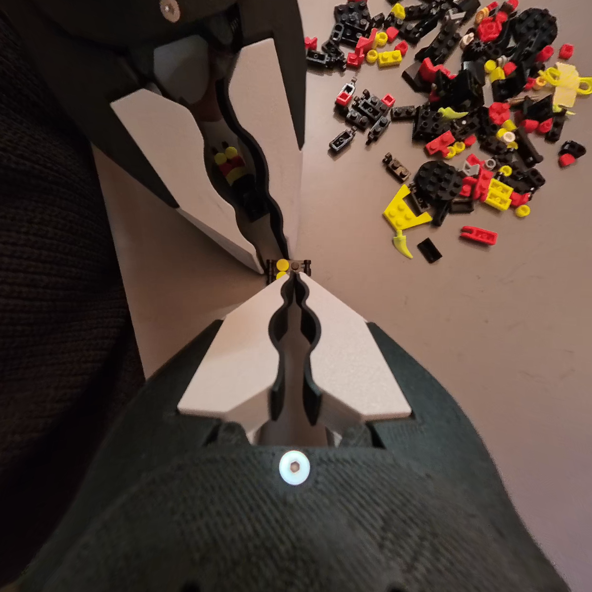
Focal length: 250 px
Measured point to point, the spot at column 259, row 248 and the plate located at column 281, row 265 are 2.1 cm apart.
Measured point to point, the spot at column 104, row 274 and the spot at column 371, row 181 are 18.6 cm apart.
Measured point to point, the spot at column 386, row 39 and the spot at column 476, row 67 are 6.8 cm apart.
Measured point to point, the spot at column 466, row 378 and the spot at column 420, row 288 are 6.6 cm apart.
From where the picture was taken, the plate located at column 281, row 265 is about 16.1 cm away.
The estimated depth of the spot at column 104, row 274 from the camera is 15.4 cm.
